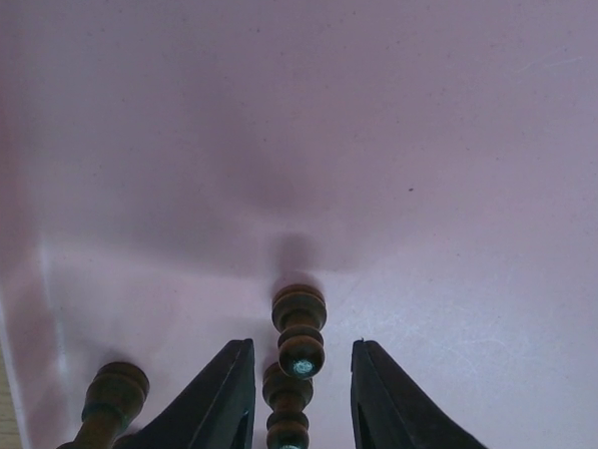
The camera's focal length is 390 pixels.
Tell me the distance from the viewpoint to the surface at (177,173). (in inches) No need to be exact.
4
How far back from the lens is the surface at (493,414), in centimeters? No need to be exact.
14
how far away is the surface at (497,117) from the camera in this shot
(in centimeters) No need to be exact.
10
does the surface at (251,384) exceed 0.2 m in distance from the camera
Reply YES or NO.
NO.
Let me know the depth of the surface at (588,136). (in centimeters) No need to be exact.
10
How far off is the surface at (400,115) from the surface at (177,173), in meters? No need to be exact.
0.06
